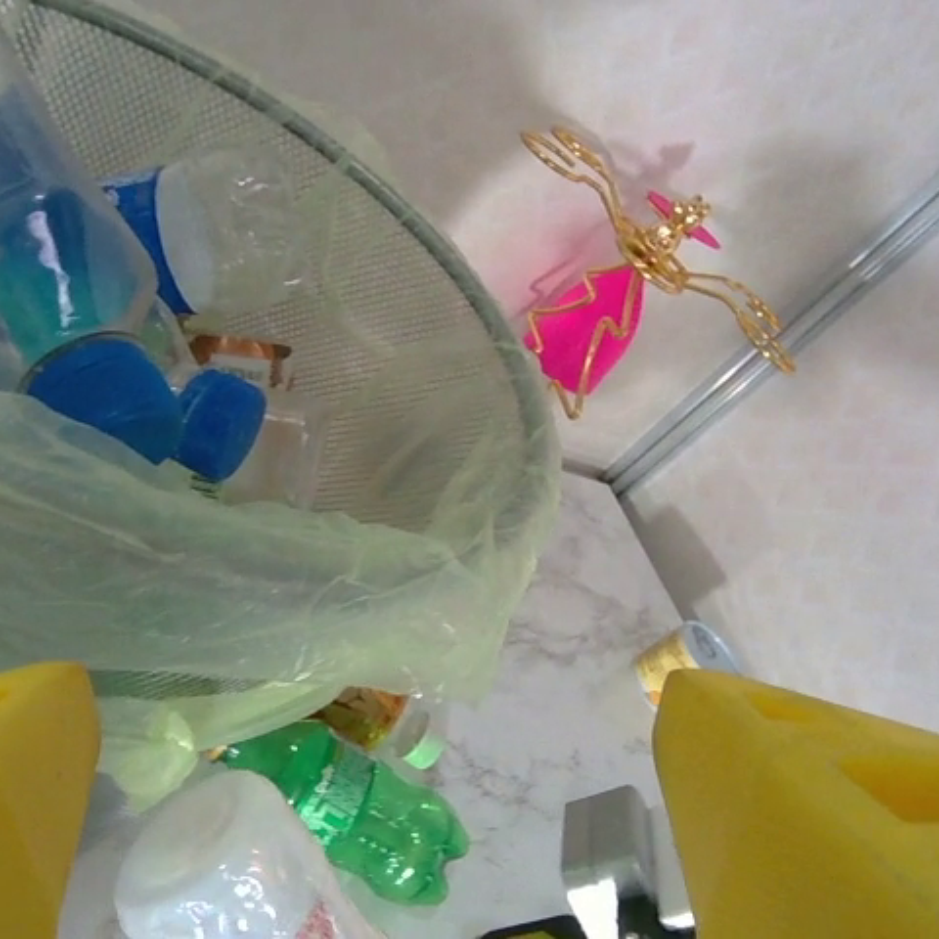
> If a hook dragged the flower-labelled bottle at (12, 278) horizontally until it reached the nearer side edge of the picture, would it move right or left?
left
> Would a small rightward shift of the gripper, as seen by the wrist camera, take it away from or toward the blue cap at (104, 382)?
away from
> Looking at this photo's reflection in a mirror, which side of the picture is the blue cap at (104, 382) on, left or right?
right
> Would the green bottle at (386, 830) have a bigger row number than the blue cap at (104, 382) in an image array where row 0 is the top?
yes
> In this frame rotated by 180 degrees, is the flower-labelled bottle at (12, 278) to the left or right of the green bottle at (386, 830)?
right
